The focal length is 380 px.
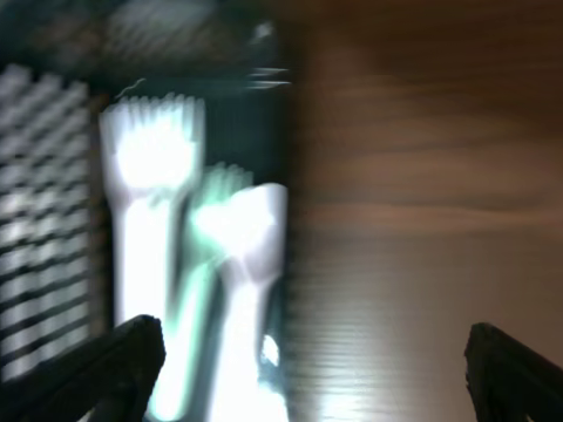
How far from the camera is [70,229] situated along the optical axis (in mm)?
191

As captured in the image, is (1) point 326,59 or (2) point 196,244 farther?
(2) point 196,244

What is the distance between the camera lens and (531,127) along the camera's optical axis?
0.183 metres

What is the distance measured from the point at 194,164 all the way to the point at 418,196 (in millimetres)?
124

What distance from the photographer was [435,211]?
19.8cm

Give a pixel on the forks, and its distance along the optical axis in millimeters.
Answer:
[194,235], 223 millimeters

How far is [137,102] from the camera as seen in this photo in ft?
0.719

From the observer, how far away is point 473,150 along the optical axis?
0.625ft

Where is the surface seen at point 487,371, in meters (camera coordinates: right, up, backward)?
(0.046, -0.036, -0.081)

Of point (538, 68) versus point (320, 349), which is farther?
point (320, 349)

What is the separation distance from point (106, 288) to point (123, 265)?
0.68 inches

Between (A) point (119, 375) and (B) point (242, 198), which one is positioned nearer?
(A) point (119, 375)

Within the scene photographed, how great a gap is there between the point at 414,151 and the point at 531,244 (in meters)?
0.079

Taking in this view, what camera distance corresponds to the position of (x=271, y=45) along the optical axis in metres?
0.204

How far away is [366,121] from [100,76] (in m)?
0.136

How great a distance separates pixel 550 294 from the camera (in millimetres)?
191

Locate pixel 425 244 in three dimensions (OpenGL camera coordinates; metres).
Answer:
(0.078, -0.018, -0.201)

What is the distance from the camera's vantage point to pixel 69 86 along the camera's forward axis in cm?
18.0
